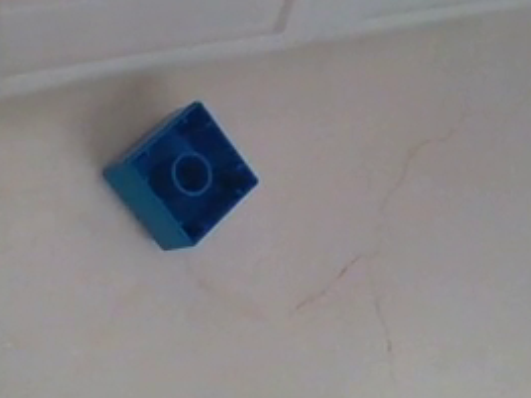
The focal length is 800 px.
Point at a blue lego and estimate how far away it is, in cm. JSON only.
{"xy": [180, 178], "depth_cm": 24.3}
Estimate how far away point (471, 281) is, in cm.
32.5
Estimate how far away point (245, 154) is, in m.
0.271
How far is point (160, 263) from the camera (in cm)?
24.9
